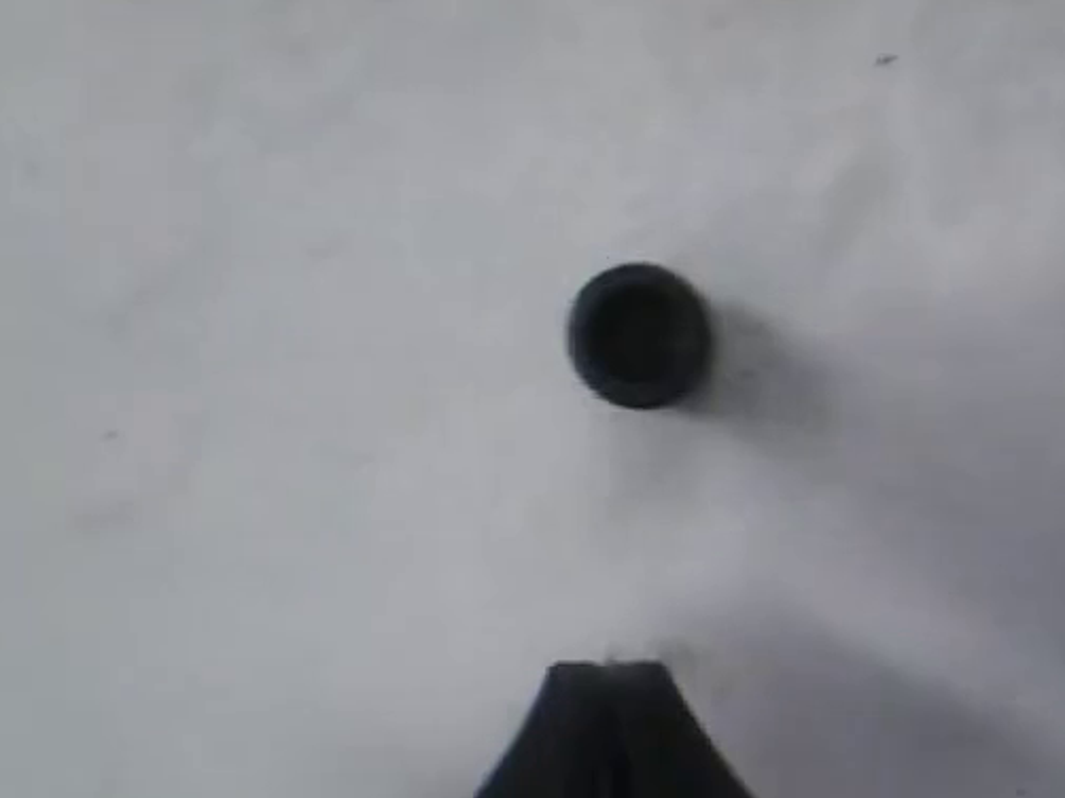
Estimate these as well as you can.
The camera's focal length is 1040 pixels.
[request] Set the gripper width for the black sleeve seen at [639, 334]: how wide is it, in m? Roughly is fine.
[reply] 0.02
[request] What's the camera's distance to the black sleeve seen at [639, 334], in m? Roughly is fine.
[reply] 0.13
